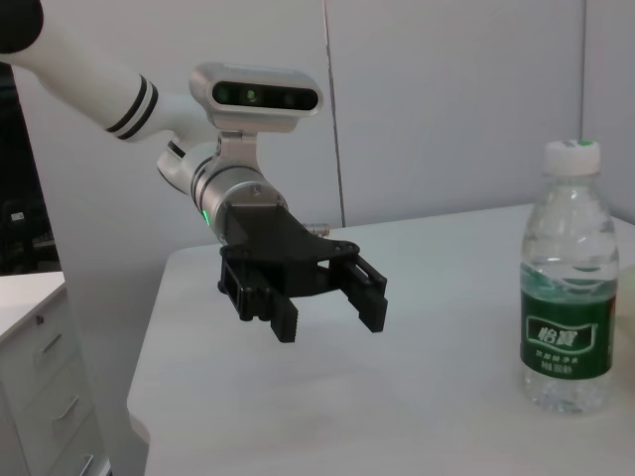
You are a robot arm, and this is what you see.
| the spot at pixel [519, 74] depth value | 0.86 meters |
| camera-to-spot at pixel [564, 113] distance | 0.89 meters |
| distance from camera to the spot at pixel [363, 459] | 0.38 meters |
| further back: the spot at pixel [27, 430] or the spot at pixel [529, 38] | the spot at pixel [27, 430] |
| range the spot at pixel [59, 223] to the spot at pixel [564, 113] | 0.73 meters |
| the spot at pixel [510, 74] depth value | 0.86 meters |
